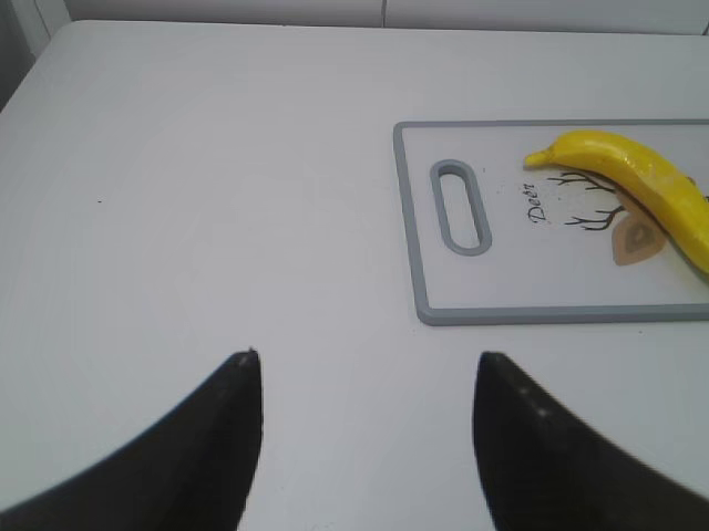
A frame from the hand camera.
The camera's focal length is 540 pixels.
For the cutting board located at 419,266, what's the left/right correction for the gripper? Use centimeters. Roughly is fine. Right by 4 cm.
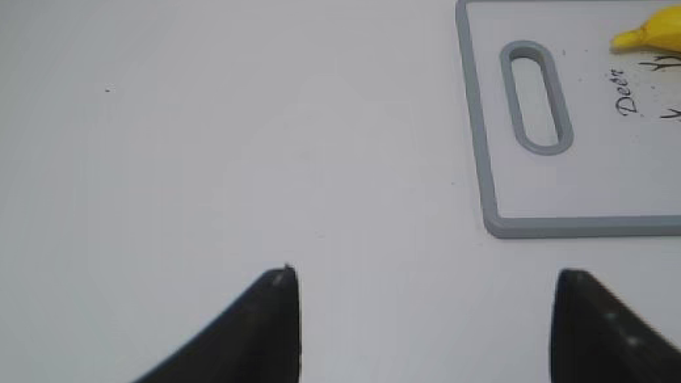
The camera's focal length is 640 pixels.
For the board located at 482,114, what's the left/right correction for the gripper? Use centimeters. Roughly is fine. Right by 4 cm.
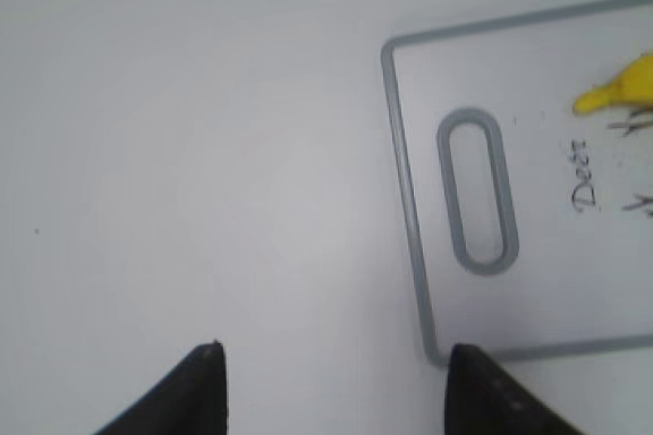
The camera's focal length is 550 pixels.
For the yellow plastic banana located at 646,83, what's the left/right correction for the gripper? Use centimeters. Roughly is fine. Right by 18 cm.
